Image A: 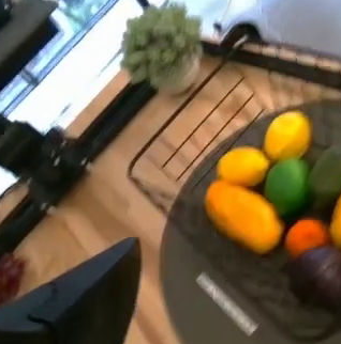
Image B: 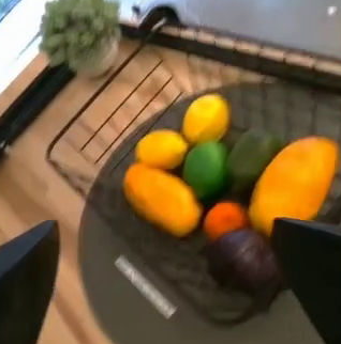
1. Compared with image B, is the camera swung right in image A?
no
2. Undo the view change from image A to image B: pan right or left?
left
